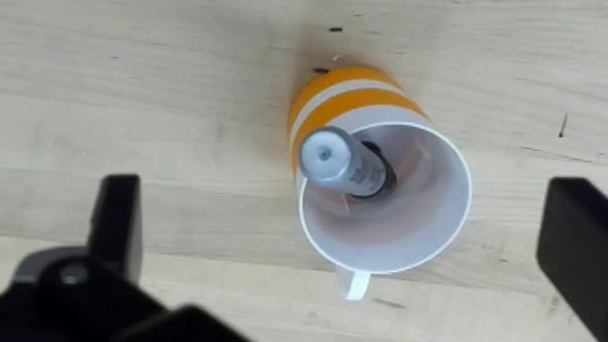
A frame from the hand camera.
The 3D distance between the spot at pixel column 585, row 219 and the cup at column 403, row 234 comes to 8 inches.
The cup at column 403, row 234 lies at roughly 14 inches from the camera.
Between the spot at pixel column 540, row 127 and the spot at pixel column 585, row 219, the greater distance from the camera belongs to the spot at pixel column 540, row 127.
